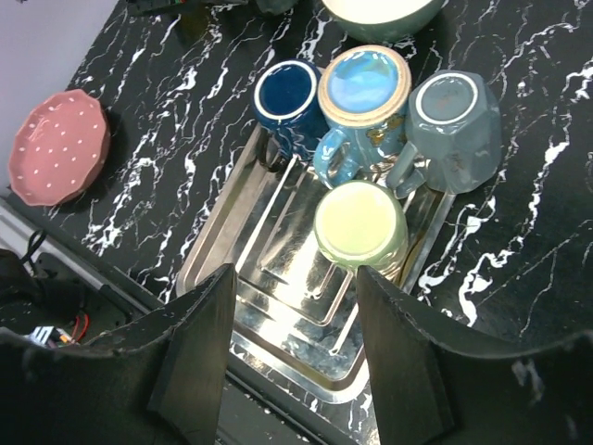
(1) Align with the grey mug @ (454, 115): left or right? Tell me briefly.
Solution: From what I can see, right.
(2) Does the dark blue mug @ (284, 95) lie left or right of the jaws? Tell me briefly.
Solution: Hmm, left.
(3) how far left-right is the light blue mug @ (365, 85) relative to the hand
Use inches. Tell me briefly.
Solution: 2.4 in to the right, more or less.
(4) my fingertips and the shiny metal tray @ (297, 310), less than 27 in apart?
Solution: Yes.
